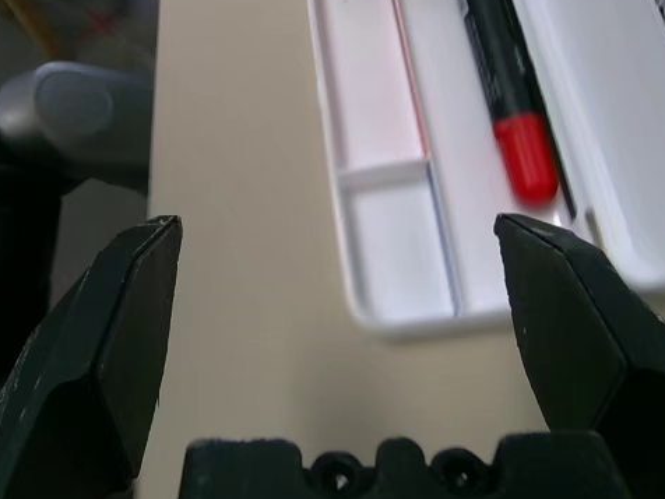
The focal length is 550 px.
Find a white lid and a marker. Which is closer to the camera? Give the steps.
White lid: pixel (650, 113), depth ≈ 17.4 cm
Marker: pixel (505, 64), depth ≈ 21.4 cm
Depths: 17.4 < 21.4
Closer: white lid
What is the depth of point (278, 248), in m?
0.219
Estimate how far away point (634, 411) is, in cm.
7.7
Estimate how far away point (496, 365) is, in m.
0.190
